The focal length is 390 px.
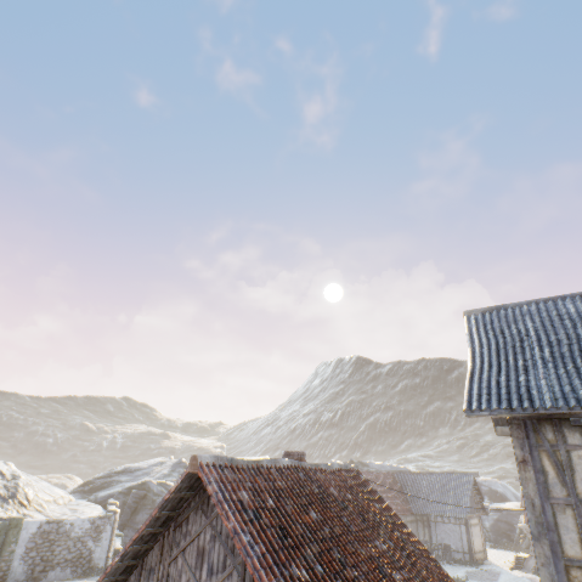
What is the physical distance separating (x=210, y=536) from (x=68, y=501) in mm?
35722

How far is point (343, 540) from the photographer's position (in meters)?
9.03

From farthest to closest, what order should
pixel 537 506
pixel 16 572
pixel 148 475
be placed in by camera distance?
pixel 148 475, pixel 16 572, pixel 537 506

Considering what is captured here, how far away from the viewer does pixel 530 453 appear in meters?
7.48

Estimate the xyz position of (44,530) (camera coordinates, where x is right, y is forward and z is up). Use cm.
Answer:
(-1352, 2184, -1312)

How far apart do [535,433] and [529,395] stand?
2.38 feet

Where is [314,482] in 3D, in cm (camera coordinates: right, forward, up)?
(62, 1047, -509)

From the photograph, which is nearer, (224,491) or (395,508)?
(224,491)

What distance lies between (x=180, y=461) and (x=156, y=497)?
9305 mm

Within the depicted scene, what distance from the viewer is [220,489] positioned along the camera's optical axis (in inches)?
298

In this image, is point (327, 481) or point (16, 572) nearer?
point (327, 481)

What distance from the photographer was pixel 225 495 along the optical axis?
7.48m

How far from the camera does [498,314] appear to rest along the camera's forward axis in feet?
34.3

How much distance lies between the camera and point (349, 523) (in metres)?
9.85

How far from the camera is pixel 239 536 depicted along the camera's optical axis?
680 cm

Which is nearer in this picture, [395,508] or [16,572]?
[16,572]

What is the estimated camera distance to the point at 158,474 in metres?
40.7

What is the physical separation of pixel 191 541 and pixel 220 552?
769 millimetres

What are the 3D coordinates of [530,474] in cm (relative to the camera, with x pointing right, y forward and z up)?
(454, 744, -347)

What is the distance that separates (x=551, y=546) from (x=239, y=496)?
561 cm

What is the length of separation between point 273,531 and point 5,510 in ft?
81.5

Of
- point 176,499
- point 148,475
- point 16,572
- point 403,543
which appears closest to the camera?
point 176,499

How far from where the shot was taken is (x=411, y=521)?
31836 millimetres
